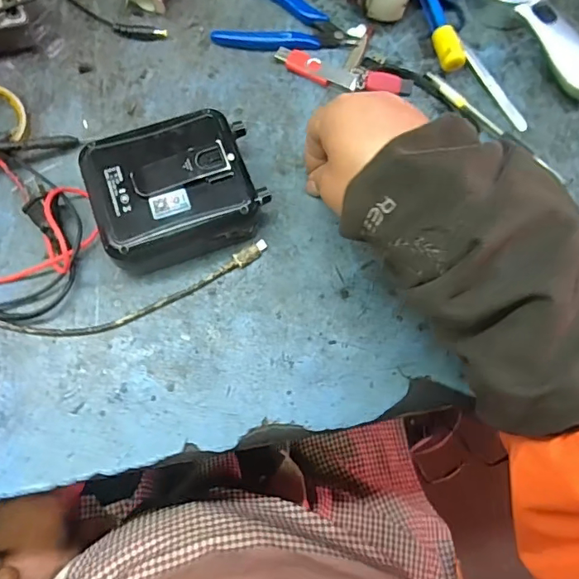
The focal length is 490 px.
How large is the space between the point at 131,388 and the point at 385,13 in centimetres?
36.3

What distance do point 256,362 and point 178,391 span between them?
0.056 metres

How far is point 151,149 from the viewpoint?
0.337 meters

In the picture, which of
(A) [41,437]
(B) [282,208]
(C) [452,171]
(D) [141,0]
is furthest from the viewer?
(D) [141,0]

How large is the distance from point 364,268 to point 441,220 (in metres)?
0.119

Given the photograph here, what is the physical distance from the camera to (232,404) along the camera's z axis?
1.103ft

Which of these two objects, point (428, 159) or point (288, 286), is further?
point (288, 286)

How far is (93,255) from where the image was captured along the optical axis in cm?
36.3

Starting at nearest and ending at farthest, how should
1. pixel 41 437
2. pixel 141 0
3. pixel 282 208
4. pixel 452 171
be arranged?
pixel 452 171 → pixel 41 437 → pixel 282 208 → pixel 141 0

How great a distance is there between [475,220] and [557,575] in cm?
21.4

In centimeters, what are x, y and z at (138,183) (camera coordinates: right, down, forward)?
(-10.2, -7.2, 32.8)

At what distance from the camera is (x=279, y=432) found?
334mm

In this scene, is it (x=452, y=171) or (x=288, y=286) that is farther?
(x=288, y=286)

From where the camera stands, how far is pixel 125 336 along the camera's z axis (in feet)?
1.140

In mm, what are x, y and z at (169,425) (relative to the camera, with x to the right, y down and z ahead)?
(-80, 91, 332)

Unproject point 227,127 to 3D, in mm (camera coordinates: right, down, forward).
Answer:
(-46, -118, 355)

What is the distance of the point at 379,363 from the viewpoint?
34.9 centimetres

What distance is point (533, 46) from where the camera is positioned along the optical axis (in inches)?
17.09

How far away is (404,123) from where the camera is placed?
0.287 meters

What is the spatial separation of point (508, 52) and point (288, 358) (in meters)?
0.339

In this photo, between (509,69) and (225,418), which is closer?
(225,418)

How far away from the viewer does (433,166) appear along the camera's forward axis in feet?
0.836

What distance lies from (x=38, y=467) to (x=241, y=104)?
12.16 inches
